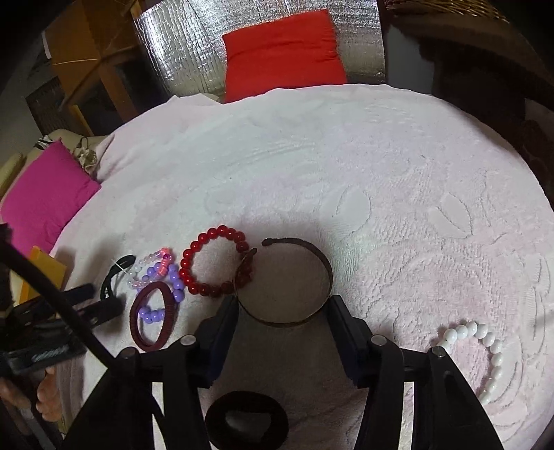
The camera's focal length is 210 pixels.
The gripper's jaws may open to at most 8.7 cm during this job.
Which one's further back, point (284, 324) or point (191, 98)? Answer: point (191, 98)
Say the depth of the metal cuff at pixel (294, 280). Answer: about 13.9 cm
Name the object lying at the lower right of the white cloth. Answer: It is a bracelet-like string of white beads.
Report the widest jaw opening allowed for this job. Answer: The widest jaw opening allowed is 8.7 cm.
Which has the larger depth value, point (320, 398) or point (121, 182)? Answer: point (121, 182)
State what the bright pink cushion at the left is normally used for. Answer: It is normally used to lean or rest on comfortably.
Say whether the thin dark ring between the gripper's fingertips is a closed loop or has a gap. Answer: The thin ring has a gap near its upper left, where its ends don't meet.
